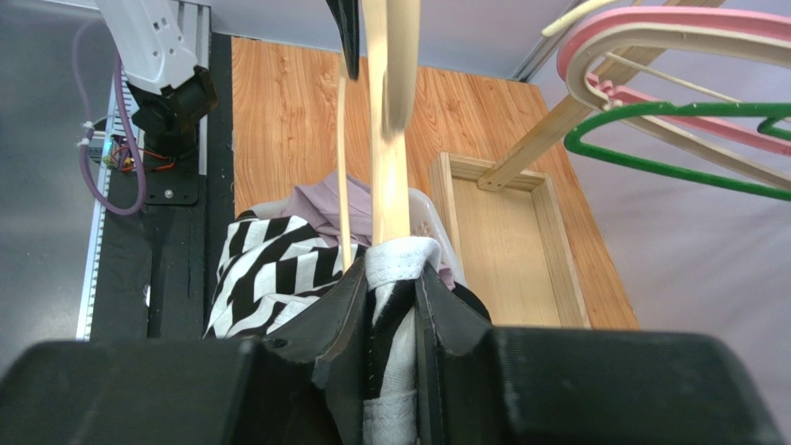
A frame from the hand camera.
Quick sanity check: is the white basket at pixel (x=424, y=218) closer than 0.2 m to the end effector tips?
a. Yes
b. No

b.

